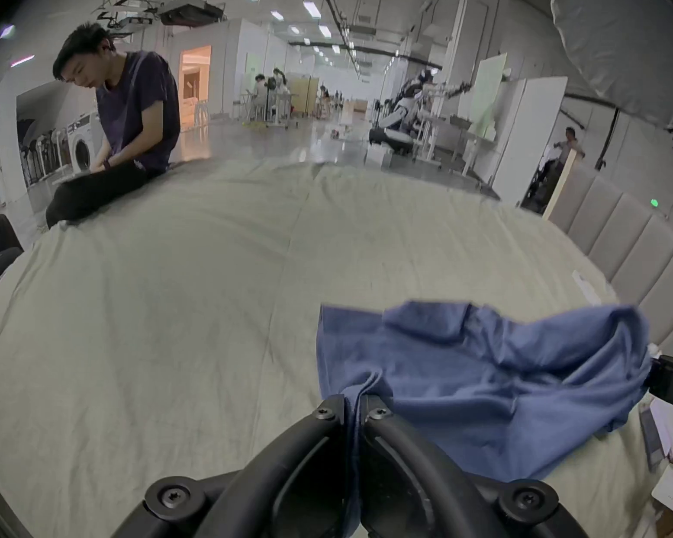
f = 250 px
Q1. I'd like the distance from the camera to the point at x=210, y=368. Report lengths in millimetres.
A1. approx. 229 millimetres

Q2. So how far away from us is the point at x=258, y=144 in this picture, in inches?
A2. approx. 136.9 inches

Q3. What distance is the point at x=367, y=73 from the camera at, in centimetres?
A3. approx. 509.0 centimetres

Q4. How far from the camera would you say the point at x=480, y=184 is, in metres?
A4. approx. 3.110 metres

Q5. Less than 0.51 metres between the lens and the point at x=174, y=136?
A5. no

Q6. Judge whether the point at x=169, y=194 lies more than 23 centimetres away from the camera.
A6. yes

